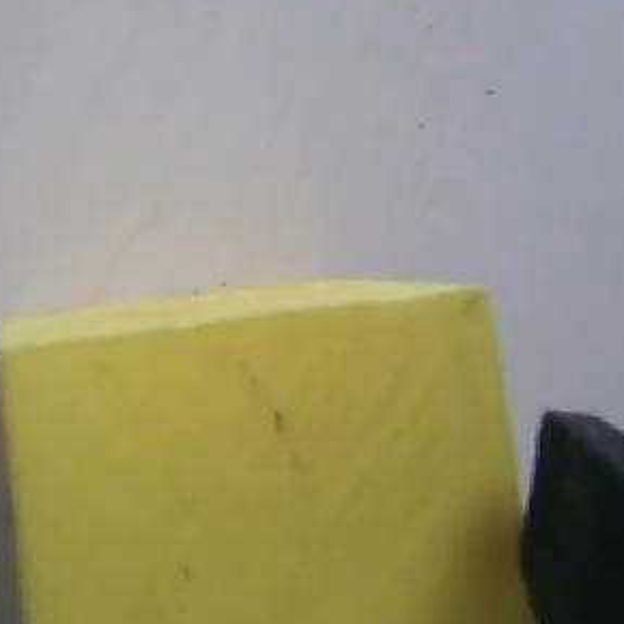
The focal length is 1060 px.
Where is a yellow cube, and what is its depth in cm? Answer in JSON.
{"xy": [267, 487], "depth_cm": 11.9}
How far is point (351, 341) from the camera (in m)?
0.121
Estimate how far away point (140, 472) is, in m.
0.117
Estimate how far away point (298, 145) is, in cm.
18.7
